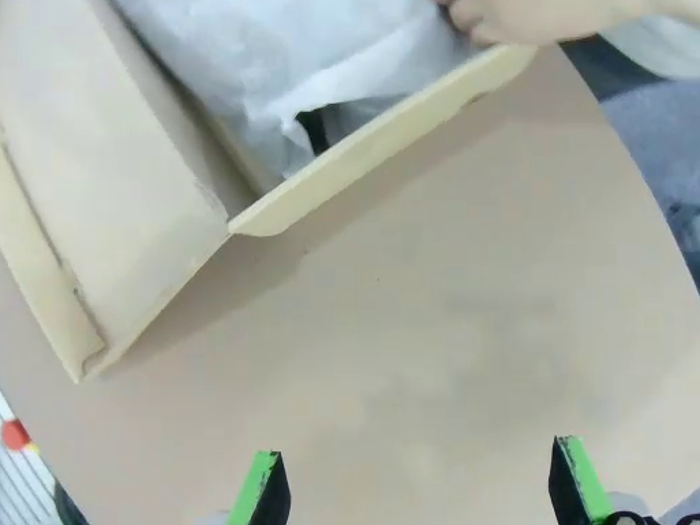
Along the camera's viewing axis, the box at 382,122 is 239 millimeters out.
The distance of the box at 382,122 from the point at 371,311 is about 165 millimeters.
As the crow flies, the point at 209,435 to the point at 332,57 is 303 millimeters.
The point at 311,449 appears at a camera distance of 374 millimeters.
The range from the camera to the point at 332,57 is 258 millimeters.
The depth of the point at 672,397 is 347 millimeters.
The estimated distance from the point at 672,397 to the point at 145,188 is 474 millimeters.
